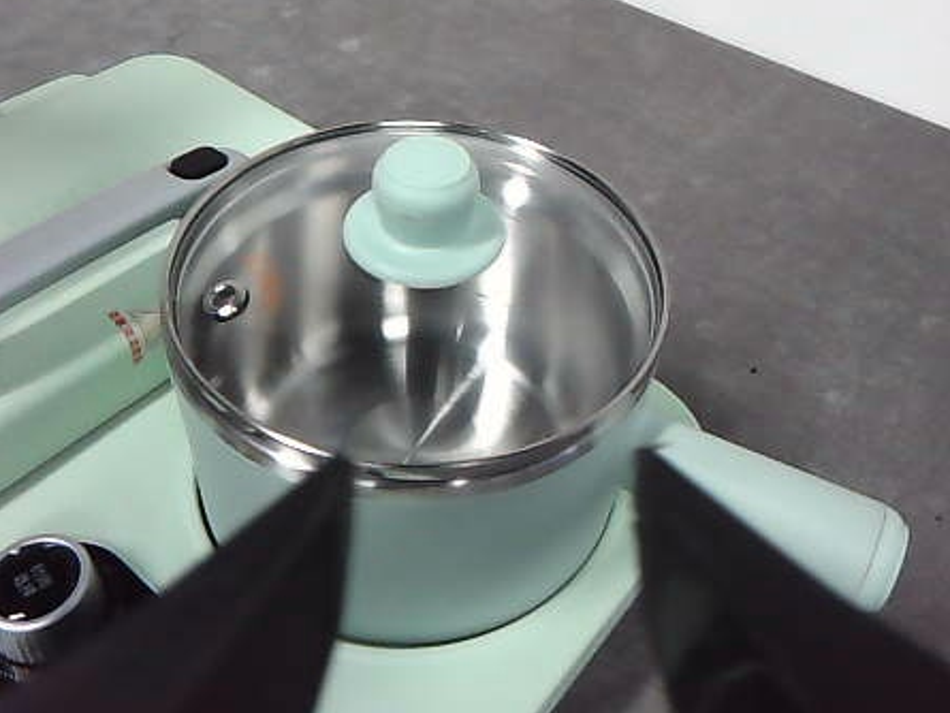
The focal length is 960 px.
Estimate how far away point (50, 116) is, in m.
0.447
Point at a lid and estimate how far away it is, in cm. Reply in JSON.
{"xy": [334, 340], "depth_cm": 33.5}
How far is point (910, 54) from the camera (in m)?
0.670
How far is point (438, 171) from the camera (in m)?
0.283
